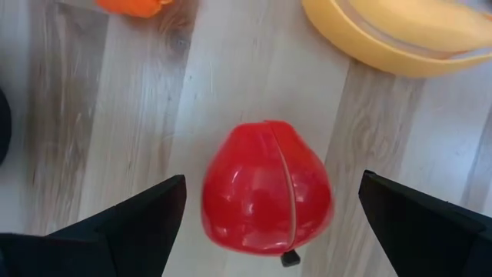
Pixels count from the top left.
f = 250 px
How wide does the red toy fruit located at (267,200) measure? A rough figure will do. About 2 inches.
What's the distance to the red toy fruit located at (267,200) from the camera position? A rough figure will do. About 4 inches.
